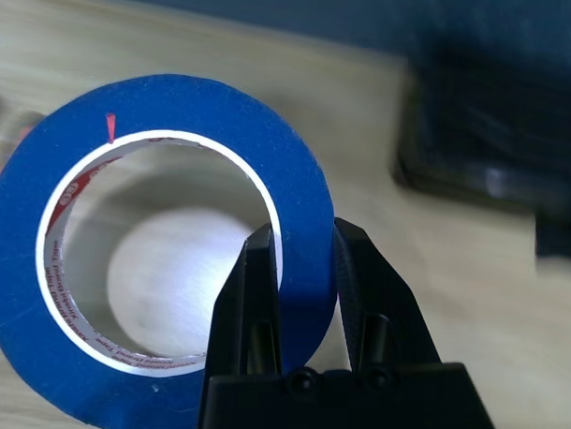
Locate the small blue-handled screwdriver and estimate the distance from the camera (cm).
I can't answer that: there isn't a small blue-handled screwdriver in the photo.
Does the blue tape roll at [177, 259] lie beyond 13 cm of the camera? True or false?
true
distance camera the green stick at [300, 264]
The camera can't see the green stick from here.
